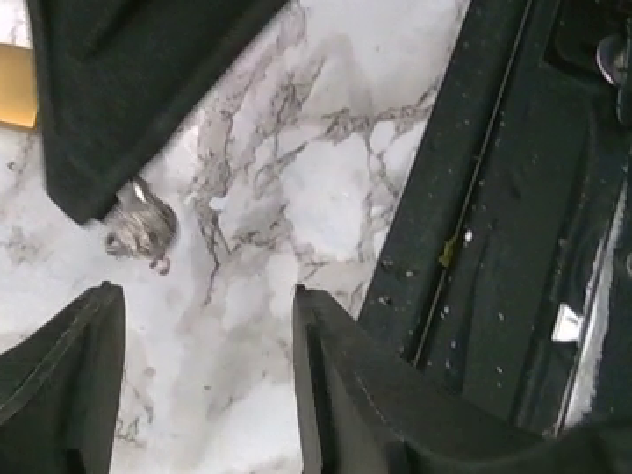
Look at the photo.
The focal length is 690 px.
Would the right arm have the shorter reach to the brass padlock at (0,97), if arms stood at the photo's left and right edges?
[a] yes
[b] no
b
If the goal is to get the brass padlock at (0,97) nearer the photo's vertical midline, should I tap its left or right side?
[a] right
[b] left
b
